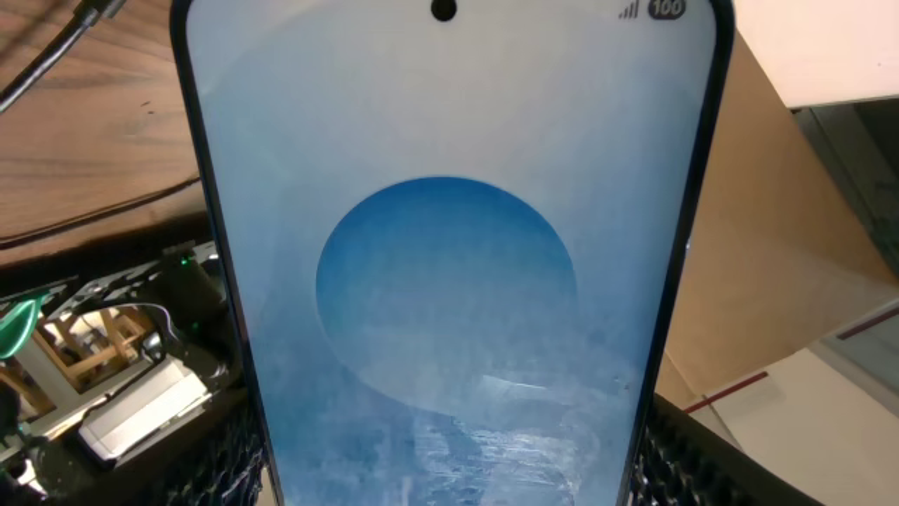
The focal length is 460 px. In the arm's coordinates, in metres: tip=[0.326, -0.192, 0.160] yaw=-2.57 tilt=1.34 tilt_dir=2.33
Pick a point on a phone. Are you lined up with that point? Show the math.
Phone: pixel (454, 145)
Where the gripper would land if lowered straight down: (448, 415)
Gap right in the image ≈ 0.033 m
Gap up in the image ≈ 0.017 m
Image right, in the arm's axes = (cos(yaw), sin(yaw)) = (cos(-2.57), sin(-2.57)) = (-0.841, -0.541)
Image up, in the arm's axes = (-sin(yaw), cos(yaw)) = (0.541, -0.841)
Move = gap right × image right + gap up × image up = 0.033 × (-0.841, -0.541) + 0.017 × (0.541, -0.841) = (-0.019, -0.032) m
Target = tip + move = (0.326, -0.192) + (-0.019, -0.032) = (0.307, -0.224) m
Distance to move = √((-0.019)² + (-0.032)²) = 0.037 m
Lined up (within 0.02 m)? 0.037 ≥ 0.02, so no
